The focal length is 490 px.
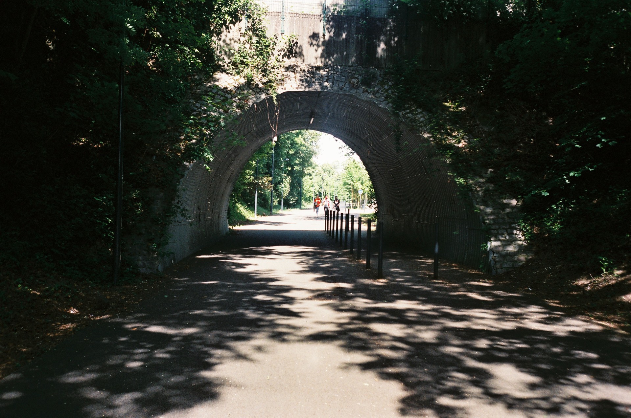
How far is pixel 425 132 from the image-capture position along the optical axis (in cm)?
1313

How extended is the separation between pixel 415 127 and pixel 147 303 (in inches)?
341

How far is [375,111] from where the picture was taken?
47.2 ft

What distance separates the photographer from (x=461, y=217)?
12.5 m

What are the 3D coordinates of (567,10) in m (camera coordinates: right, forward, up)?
(5.16, 9.98, 4.08)

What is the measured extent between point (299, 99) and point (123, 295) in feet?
29.4

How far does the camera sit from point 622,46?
998 centimetres

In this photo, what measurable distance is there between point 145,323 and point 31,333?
1.27m

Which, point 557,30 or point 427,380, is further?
point 557,30

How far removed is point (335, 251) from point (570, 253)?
777 cm

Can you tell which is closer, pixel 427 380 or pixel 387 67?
pixel 427 380

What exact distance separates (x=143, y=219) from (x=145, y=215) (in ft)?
0.28

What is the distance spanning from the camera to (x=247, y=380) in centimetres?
430

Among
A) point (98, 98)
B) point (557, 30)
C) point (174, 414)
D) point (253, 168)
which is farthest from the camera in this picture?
point (253, 168)

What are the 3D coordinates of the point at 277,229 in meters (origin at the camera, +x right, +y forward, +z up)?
(-2.08, 26.92, -1.13)

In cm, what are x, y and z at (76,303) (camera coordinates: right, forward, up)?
(-350, 713, -138)

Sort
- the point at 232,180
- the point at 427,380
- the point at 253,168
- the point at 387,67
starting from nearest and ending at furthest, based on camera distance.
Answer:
1. the point at 427,380
2. the point at 387,67
3. the point at 232,180
4. the point at 253,168

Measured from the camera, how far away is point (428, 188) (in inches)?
572

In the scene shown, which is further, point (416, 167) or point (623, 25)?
point (416, 167)

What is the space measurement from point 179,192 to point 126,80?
295cm

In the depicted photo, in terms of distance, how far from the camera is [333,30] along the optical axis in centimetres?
1412

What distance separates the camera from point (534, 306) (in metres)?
7.71

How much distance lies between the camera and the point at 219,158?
14.9m
